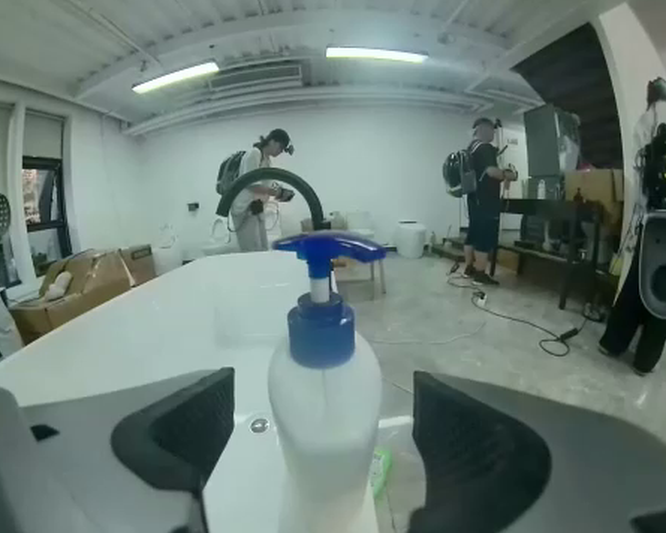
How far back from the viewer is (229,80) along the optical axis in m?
2.23

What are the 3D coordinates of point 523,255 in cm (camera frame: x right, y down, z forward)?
(210.9, -11.5, 209.6)

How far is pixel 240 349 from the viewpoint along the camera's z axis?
3.399ft

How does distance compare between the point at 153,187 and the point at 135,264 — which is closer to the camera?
the point at 135,264

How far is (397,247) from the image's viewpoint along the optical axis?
3.48 metres

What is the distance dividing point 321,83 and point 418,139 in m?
1.80

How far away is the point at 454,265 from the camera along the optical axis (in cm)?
250.2

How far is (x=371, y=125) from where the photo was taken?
3158 mm

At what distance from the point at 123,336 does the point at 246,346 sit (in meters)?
0.59

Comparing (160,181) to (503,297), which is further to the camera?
(160,181)

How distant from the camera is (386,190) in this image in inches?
134.76

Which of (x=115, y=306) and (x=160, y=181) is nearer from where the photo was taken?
(x=115, y=306)

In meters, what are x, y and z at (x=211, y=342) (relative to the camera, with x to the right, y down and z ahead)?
(-0.597, 0.378, 1.004)

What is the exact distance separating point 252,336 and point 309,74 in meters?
3.57

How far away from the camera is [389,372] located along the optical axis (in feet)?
3.32

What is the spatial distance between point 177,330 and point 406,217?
3467 millimetres

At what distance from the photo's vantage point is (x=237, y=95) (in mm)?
2535

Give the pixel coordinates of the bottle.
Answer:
(322, 387)
